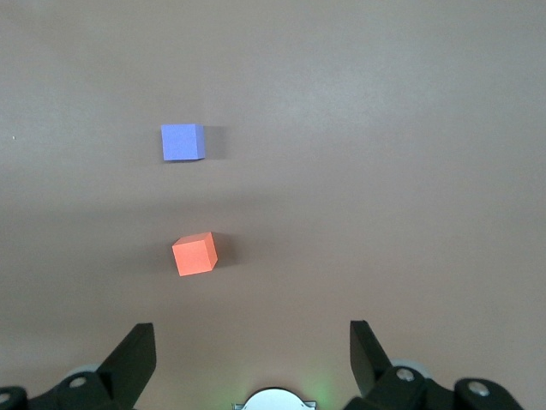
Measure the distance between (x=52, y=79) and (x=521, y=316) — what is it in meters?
1.046

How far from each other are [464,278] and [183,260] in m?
0.563

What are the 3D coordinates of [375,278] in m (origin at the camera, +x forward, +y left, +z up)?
(0.679, -0.212, -0.151)

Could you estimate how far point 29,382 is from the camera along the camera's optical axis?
2.455ft

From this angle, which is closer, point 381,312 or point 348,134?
point 348,134

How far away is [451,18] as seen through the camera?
0.577 m

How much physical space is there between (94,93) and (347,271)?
59.8cm

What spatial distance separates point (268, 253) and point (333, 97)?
326mm

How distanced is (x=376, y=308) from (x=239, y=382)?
34.6 cm

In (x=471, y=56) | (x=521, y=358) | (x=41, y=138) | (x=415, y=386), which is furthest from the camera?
(x=521, y=358)

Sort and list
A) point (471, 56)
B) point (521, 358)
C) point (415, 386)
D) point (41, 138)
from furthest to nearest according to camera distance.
point (521, 358), point (41, 138), point (471, 56), point (415, 386)

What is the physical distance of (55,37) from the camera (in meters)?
0.598

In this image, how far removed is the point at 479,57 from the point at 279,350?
69.4 centimetres

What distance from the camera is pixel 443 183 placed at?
63.7cm

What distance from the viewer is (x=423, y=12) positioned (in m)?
0.576

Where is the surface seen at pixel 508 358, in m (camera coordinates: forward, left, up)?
(0.709, -0.512, -0.334)

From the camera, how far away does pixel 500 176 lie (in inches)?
24.83

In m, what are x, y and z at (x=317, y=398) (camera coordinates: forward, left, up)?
(0.740, -0.101, -0.436)

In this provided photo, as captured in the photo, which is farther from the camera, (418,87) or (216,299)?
(216,299)

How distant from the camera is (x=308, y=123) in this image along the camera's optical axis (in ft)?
2.033

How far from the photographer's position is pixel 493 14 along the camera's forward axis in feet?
1.884

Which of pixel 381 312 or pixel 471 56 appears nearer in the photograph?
pixel 471 56

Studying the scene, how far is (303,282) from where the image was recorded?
68.5 cm
